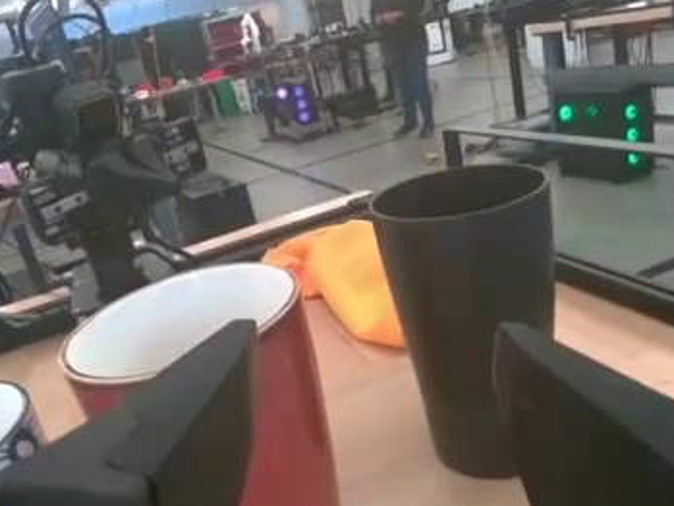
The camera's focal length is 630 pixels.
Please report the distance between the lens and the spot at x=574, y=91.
approx. 326.3 centimeters
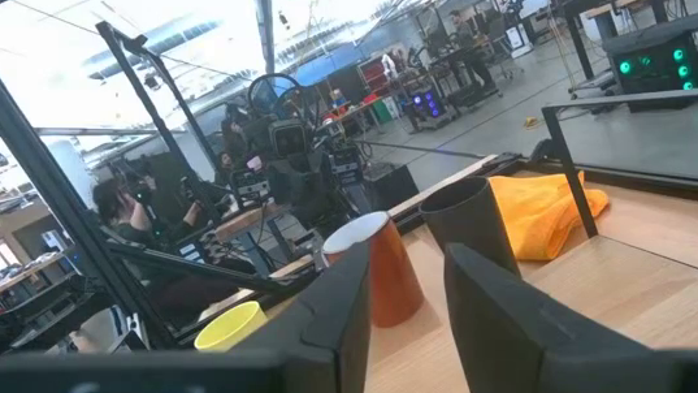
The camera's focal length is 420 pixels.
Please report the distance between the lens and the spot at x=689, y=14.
approx. 261.7 centimeters
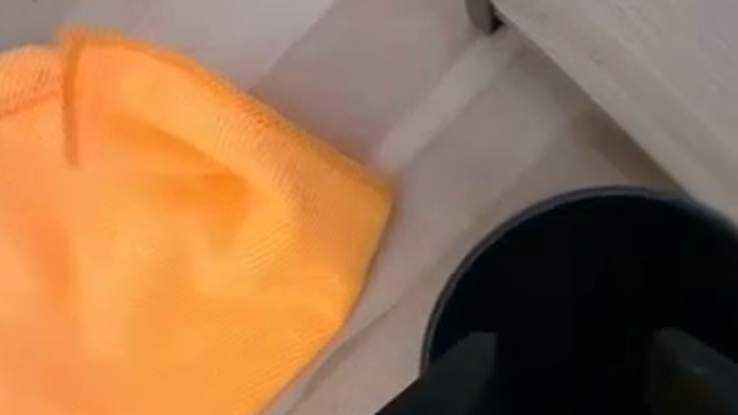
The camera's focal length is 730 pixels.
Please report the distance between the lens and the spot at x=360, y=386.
approx. 27.9 centimeters
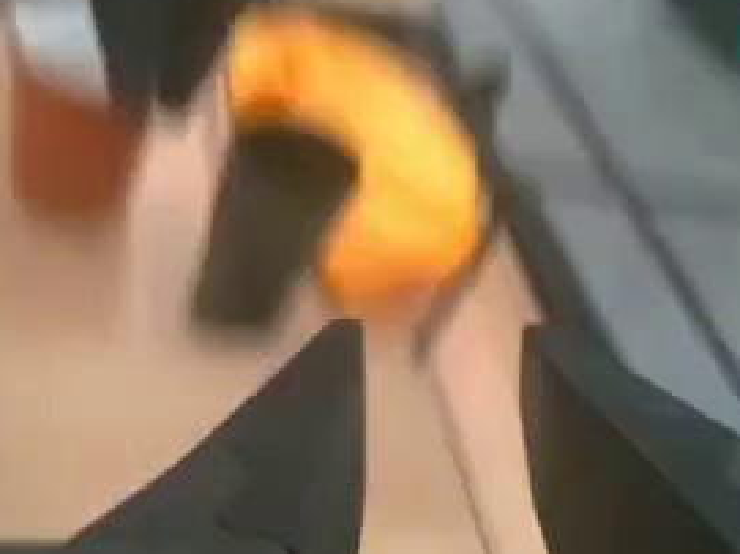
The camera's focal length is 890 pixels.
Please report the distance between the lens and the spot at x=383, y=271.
approx. 58.3 centimeters
